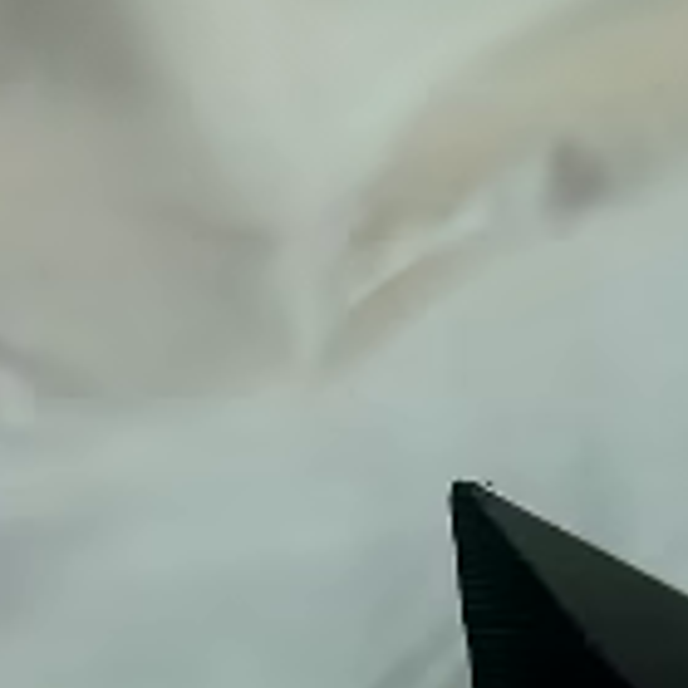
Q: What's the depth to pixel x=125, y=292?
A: About 20.3 centimeters from the camera.
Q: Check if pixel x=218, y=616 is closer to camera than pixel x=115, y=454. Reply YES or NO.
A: NO
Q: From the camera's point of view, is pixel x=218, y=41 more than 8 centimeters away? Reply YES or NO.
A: YES
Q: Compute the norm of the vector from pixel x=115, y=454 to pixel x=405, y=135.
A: I'd say 8.2 centimeters.
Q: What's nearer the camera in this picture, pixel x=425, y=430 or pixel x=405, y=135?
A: Going with pixel x=405, y=135.
